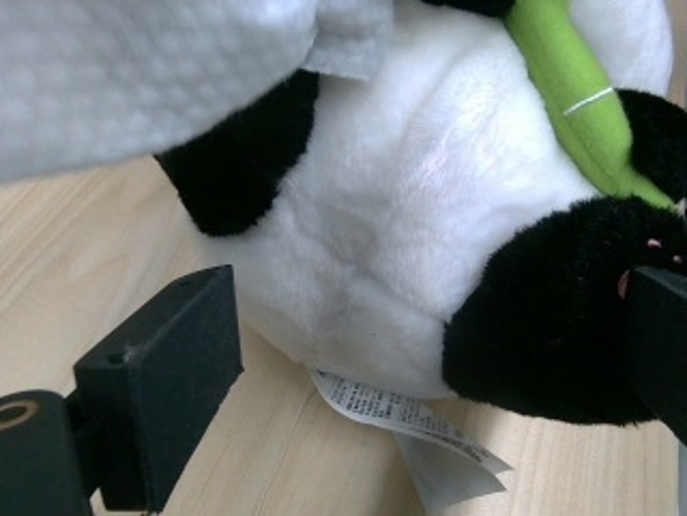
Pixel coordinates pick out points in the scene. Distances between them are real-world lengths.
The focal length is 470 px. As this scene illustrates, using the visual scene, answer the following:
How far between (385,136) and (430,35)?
0.025 meters

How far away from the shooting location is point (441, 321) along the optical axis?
108 mm

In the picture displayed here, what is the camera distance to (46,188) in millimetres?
212

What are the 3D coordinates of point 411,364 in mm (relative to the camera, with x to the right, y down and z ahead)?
(17, 27, 116)

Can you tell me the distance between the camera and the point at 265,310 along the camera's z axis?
0.125 meters

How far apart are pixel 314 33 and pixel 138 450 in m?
0.070

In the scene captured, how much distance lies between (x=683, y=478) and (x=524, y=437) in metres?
0.133

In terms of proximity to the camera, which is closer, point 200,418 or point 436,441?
point 200,418

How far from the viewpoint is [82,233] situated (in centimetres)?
20.3

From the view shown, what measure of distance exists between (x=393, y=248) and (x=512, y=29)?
5.8cm

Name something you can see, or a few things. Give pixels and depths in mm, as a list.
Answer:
- white belly (393, 216): 102 mm
- sewn-in label (404, 413): 155 mm

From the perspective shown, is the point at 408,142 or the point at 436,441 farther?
the point at 436,441

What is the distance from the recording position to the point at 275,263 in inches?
4.57

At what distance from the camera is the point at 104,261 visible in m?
0.197

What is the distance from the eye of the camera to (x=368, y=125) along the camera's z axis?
9.9cm

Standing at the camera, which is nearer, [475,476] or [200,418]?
[200,418]

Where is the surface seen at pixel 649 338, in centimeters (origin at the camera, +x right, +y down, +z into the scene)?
(5.1, 1.3, 7.3)

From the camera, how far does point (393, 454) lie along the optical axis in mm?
165
